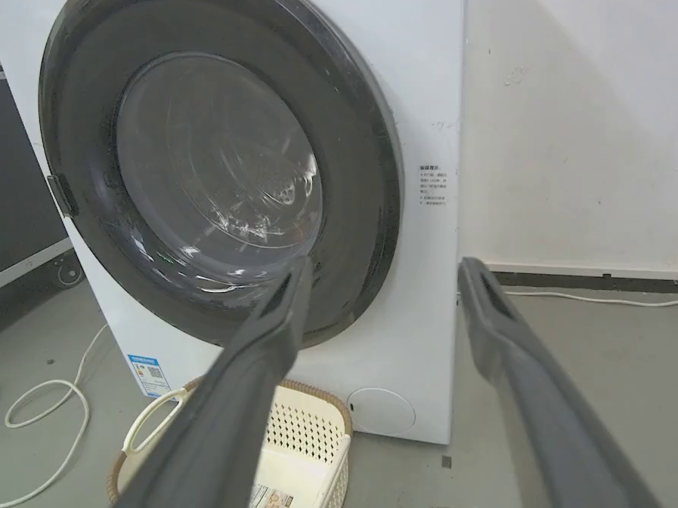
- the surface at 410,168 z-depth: 39.9 centimeters
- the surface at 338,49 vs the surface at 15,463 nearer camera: the surface at 338,49
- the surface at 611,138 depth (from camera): 75.6 centimeters
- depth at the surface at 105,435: 74.6 centimeters
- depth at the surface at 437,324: 48.3 centimeters
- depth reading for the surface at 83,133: 49.9 centimeters
